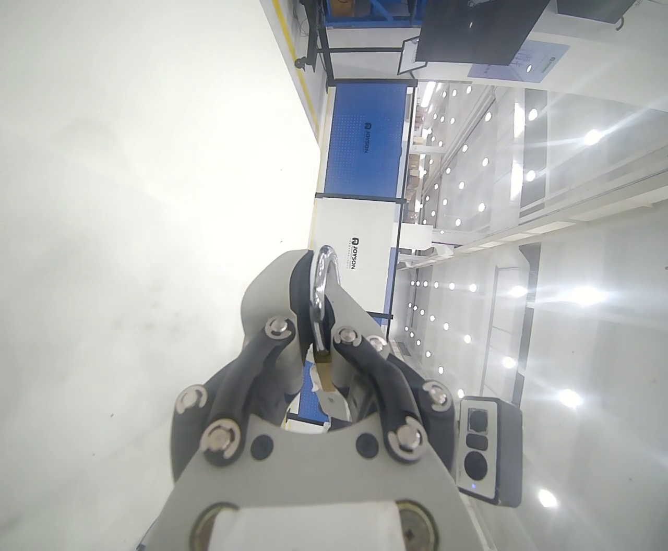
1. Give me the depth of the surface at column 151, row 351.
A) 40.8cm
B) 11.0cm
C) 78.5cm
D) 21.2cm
D
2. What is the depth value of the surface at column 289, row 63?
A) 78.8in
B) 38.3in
A
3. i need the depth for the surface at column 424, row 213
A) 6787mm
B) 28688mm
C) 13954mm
A
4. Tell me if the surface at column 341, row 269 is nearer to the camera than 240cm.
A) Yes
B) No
B
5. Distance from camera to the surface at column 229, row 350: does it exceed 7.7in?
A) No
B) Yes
B
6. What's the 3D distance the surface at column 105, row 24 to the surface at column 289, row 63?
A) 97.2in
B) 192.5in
A
